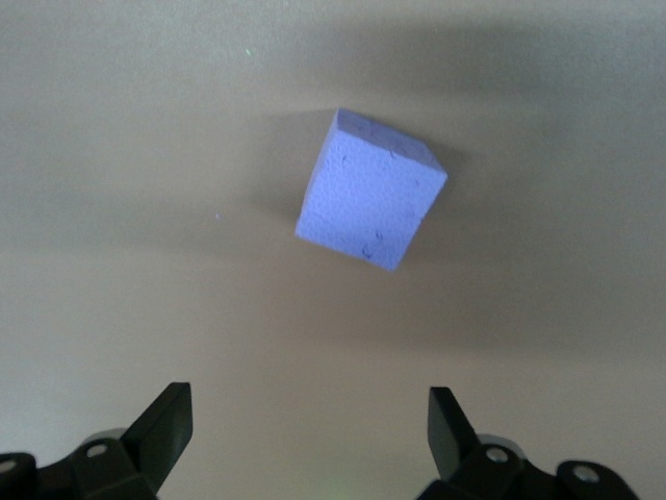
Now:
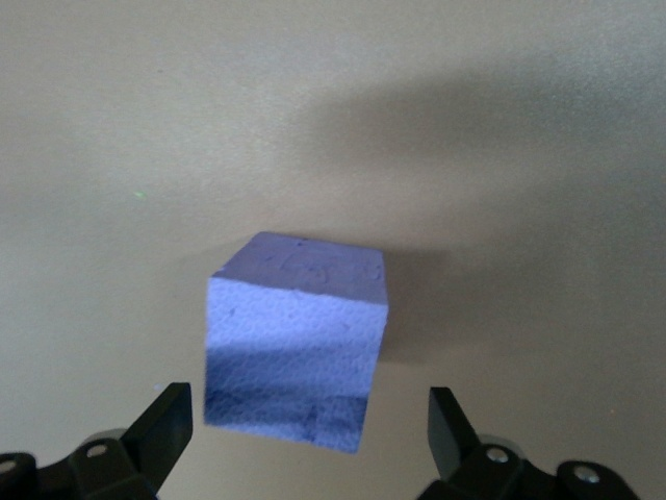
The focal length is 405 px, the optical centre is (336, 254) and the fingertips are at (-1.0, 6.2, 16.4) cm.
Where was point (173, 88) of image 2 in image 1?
out of view
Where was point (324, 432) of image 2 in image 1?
[378, 253]
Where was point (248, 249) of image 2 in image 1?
[341, 117]
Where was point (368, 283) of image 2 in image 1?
[430, 160]
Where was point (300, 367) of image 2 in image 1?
[377, 205]
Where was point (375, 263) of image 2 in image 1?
[426, 149]
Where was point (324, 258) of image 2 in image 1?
[393, 138]
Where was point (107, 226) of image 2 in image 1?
[214, 73]
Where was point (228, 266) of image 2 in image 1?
[340, 124]
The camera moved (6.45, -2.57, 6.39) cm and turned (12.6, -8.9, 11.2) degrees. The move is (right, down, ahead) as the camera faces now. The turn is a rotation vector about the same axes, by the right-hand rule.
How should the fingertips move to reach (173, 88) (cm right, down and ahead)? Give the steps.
Match in image 1: out of view, so can't triangulate
Estimated depth ≈ 17.5 cm
Right of the camera = (x - centre x) * depth / focal length = (173 - 336) * 17.5 / 405 = -7.0 cm
Down from the camera = (y - centre y) * depth / focal length = (88 - 254) * 17.5 / 405 = -7.2 cm
Offset = (right, down, depth) - fingertips = (-7.0, -7.2, 17.5) - (-1.0, 6.2, 16.4) = (-6.0, -13.4, 1.1) cm
Is that point where the fingertips would close? no
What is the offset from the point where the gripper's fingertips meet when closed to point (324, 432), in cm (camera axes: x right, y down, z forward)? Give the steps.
Match in image 1: (378, 253)
Lens distortion: small
With the camera's turn undone = (378, 253) rotated by (-12.6, 8.9, -11.2) degrees = (453, 329)
Disparity in x = 453 - 324 = 129 px
Pixels from centre = 453 - 336 = 117 px
Depth = (focal length * move right - pixels from centre * move ahead) / disparity = (405 * 6.45 - 117 * 6.39) / 129 = (2612.25 - 747.63) / 129 = 1864.62 / 129 = 14.5 cm
Right of the camera = (x - centre x) * depth / focal length = (324 - 336) * 14.5 / 405 = -0.4 cm
Down from the camera = (y - centre y) * depth / focal length = (432 - 254) * 14.5 / 405 = 6.4 cm
Offset = (right, down, depth) - fingertips = (-0.4, 6.4, 14.5) - (-1.0, 6.2, 16.4) = (0.6, 0.2, -1.9) cm
Is that point where the fingertips would close? yes
